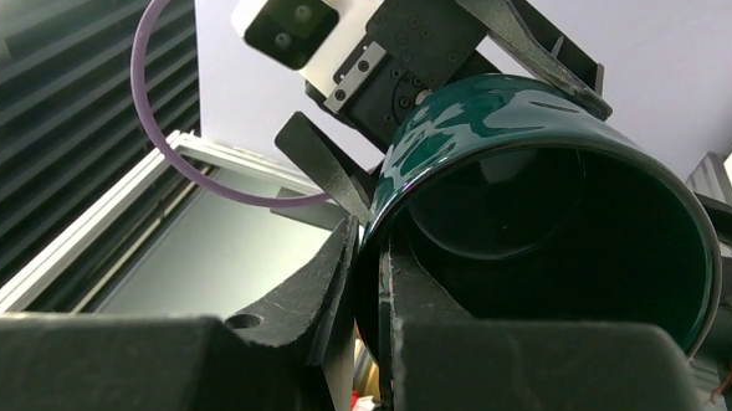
Which side would I find the dark green mug on relative to my fingers, left or right?
right
Is the gripper going to be short of the dark green mug even after moving 0.02 m in the direction it points? (Y/N)
Y
